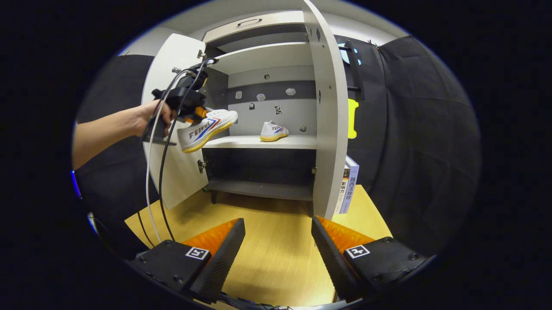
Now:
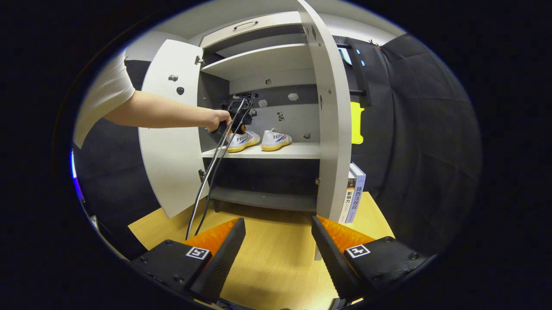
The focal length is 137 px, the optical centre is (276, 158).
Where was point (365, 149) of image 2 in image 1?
[359, 144]
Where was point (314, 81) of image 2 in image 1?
[312, 77]
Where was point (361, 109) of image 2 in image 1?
[355, 105]
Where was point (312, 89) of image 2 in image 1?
[310, 85]
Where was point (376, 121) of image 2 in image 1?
[370, 117]
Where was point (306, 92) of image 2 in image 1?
[304, 88]
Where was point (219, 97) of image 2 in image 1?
[218, 91]
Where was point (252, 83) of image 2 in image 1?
[251, 77]
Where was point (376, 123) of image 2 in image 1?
[369, 119]
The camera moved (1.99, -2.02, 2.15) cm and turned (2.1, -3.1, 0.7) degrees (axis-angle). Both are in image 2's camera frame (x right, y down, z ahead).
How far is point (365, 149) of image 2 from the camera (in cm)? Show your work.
In image 1: (359, 144)
Lens distortion: too large to triangulate
Depth by eye ≈ 78.4 cm
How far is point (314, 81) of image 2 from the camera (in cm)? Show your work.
In image 1: (312, 77)
Lens distortion: too large to triangulate
Depth by eye ≈ 55.2 cm
